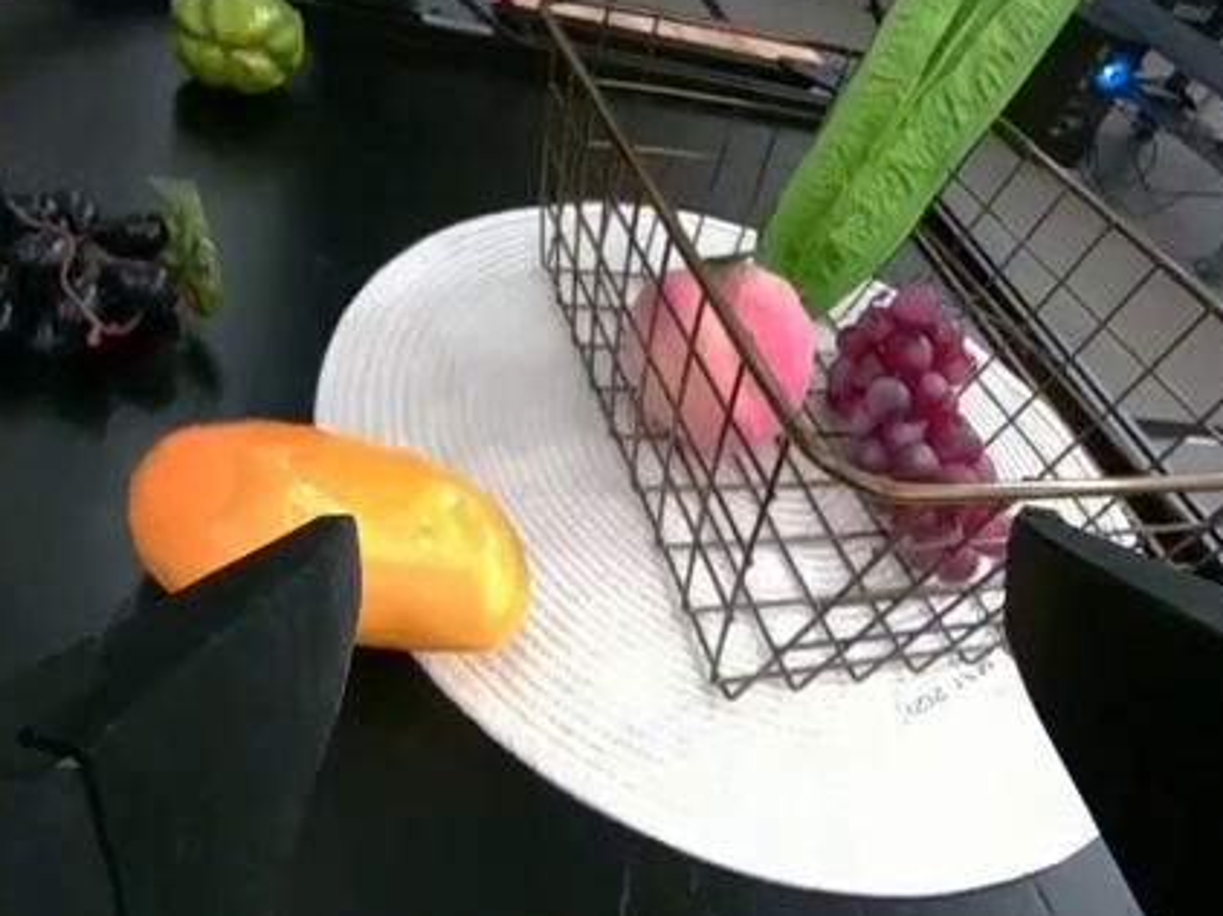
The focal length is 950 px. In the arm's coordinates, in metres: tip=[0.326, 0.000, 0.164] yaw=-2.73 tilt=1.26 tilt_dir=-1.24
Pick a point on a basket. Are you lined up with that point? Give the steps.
Basket: pixel (795, 584)
Where the gripper would land if it went straight down: below the image
Offset right in the image ≈ 0.104 m
Offset up in the image ≈ 0.158 m
Image right, in the arm's axes = (cos(yaw), sin(yaw)) = (cos(-2.73), sin(-2.73)) = (-0.916, -0.400)
Image up, in the arm's axes = (-sin(yaw), cos(yaw)) = (0.400, -0.916)
Move = offset right × image right + offset up × image up = 0.104 × (-0.916, -0.400) + 0.158 × (0.400, -0.916) = (-0.032, -0.186) m
Target = tip + move = (0.326, 0.000) + (-0.032, -0.186) = (0.294, -0.186) m
Length of the move = √((-0.032)² + (-0.186)²) = 0.189 m
Lined up (within 0.02 m)? 0.189 ≥ 0.02, so no
